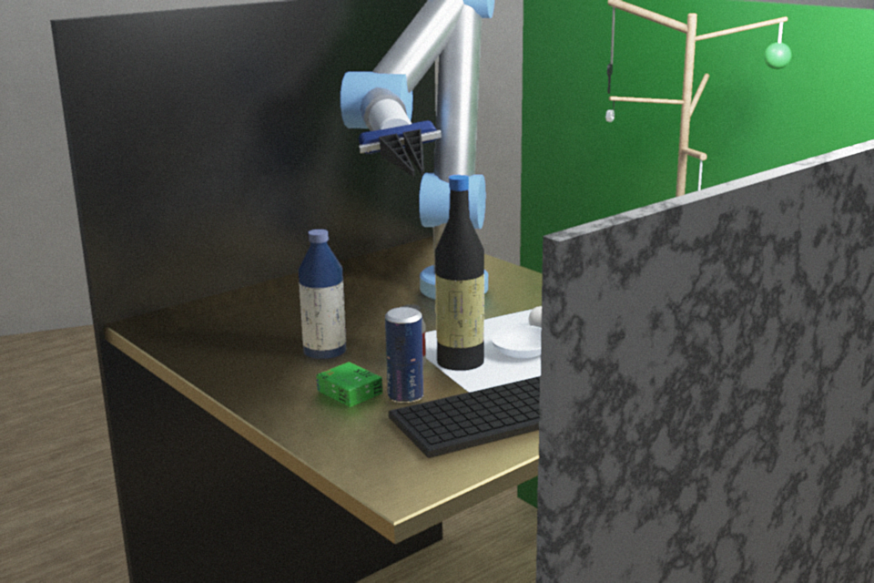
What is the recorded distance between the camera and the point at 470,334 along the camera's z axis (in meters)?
1.624

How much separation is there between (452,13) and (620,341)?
1024 millimetres

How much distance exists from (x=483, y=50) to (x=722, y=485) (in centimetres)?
308.0

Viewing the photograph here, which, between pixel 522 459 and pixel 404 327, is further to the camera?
pixel 404 327

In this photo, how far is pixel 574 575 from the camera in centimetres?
104.7

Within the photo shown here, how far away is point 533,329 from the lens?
5.701ft

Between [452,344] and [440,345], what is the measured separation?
0.083ft

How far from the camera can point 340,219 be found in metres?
2.124

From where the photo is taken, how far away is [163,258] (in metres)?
1.891

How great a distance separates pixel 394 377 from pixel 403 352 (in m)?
0.043

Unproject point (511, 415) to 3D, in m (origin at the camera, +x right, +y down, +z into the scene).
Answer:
(0.103, 0.173, 1.463)

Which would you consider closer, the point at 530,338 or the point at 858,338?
the point at 858,338

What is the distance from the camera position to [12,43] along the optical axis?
3531 mm

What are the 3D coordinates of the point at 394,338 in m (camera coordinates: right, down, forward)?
(-0.060, 0.067, 1.503)

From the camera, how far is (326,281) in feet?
5.423

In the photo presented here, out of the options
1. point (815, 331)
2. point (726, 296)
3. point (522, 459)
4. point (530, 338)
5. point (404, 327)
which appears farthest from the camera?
point (530, 338)

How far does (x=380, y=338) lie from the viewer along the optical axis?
1.771 metres
